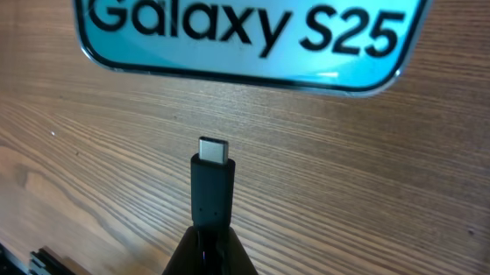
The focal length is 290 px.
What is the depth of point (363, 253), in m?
0.23
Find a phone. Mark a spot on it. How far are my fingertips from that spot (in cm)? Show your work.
Where the fingertips would meet: at (210, 240), depth ≈ 9.5 cm
Phone: at (310, 35), depth ≈ 5.6 cm
Forward = object depth − fingertip depth = 5.6 − 9.5 = -3.9 cm
Right of the fingertips ≈ 2.0 cm
Down from the fingertips ≈ -5.5 cm
Distance = √(forward² + right² + down²) = √((-3.9)² + 2.0² + (-5.5)²) = 7.0 cm
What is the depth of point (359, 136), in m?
0.22
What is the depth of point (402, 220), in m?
0.21
